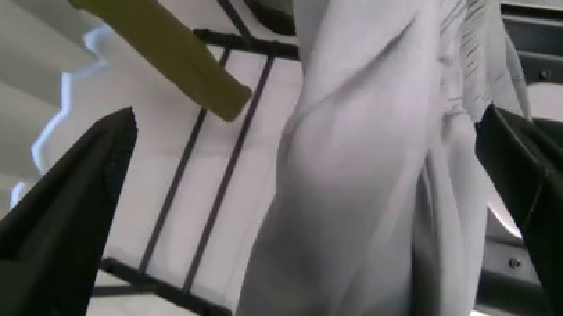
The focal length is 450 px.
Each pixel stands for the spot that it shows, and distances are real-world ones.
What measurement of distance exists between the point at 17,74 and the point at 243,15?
69.3 cm

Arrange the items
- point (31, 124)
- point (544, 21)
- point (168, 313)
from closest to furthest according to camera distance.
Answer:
point (544, 21) → point (168, 313) → point (31, 124)

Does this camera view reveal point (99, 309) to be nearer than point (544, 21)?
No

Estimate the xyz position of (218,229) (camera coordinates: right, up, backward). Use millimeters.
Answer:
(-168, -190, -1222)

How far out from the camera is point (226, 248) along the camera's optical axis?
1.21m

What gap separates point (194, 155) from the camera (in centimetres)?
129.8

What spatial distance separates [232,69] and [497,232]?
1064 millimetres

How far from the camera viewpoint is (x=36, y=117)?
141.0 cm

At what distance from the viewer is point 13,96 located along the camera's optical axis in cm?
130.4

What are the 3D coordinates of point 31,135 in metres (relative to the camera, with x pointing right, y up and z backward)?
(-0.802, 0.073, -1.427)

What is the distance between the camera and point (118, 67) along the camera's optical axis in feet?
4.84

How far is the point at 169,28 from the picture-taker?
2.146 ft

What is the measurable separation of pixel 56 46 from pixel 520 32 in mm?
1343

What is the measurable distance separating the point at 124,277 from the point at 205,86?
68.8cm

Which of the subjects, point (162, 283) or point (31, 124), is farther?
point (31, 124)

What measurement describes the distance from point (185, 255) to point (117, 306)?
0.24 meters

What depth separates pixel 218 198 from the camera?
124.2cm

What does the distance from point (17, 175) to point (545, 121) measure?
1424mm

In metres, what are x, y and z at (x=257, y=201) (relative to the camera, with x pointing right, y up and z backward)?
(-0.064, -0.115, -1.211)

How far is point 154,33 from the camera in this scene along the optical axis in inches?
25.08

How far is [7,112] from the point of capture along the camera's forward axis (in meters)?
1.32

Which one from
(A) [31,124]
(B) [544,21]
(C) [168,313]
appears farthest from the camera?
(A) [31,124]

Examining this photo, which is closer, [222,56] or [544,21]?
[544,21]
